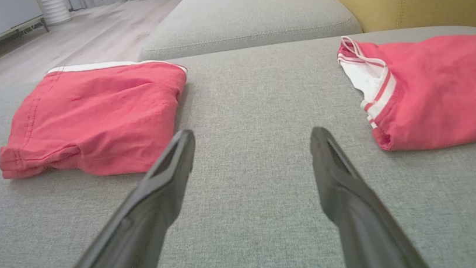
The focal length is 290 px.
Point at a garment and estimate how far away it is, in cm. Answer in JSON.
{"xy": [93, 121], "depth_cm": 25.6}
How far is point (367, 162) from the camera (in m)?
0.217
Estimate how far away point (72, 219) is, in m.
0.212
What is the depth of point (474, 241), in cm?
16.3
